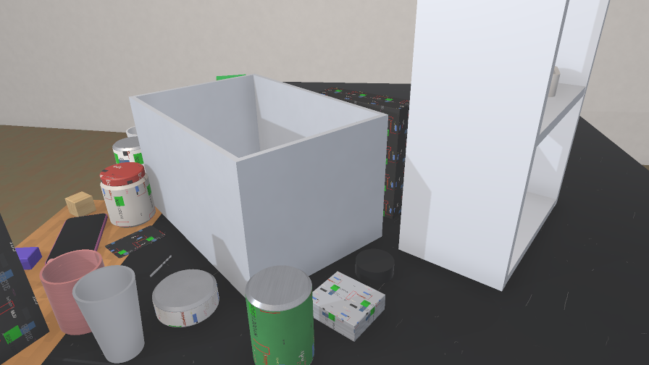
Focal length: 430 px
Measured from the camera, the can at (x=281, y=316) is 45 cm away.
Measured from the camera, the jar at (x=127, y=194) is 75 cm away.
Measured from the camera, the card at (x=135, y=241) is 74 cm away.
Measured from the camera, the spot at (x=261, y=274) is 49 cm away.
